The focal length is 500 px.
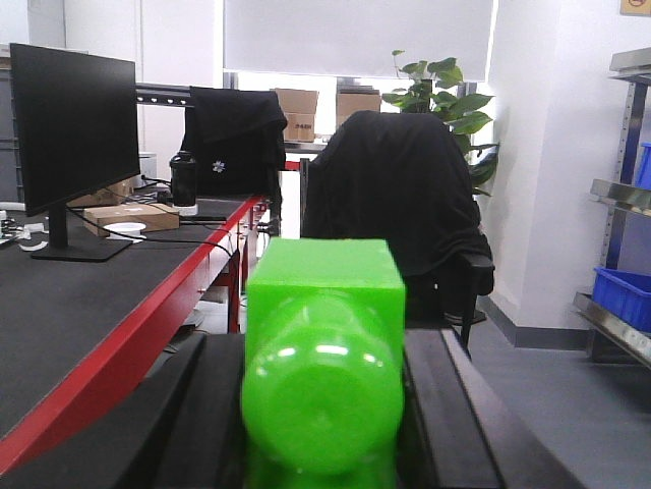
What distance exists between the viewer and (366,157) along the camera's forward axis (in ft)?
5.75

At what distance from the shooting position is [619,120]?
220.7cm

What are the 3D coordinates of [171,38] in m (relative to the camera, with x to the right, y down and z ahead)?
(-0.785, -1.045, 2.864)

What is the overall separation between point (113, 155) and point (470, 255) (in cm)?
111.3

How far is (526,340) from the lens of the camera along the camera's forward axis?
2.44 meters

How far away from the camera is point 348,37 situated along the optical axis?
2952 mm

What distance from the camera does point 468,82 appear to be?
118.24 inches

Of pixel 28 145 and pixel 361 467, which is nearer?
pixel 361 467

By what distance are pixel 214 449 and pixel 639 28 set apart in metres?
2.64

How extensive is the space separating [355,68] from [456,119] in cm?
68.4

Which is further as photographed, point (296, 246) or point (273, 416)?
point (296, 246)

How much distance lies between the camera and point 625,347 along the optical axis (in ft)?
6.38

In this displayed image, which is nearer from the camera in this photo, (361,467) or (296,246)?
(361,467)

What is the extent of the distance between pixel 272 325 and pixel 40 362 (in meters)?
0.75

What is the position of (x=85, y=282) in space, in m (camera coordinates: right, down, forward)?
(-0.456, 0.123, 1.031)

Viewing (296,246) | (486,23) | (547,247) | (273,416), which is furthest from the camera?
(486,23)

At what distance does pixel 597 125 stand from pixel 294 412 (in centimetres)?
253.5

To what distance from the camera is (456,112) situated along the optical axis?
2.72 metres

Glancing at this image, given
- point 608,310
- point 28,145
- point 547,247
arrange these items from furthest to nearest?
1. point 547,247
2. point 608,310
3. point 28,145

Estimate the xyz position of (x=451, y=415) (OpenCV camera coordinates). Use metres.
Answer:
(0.023, 0.031, 0.082)

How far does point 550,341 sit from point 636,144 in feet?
3.21

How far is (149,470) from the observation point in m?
0.07

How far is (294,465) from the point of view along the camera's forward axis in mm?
80
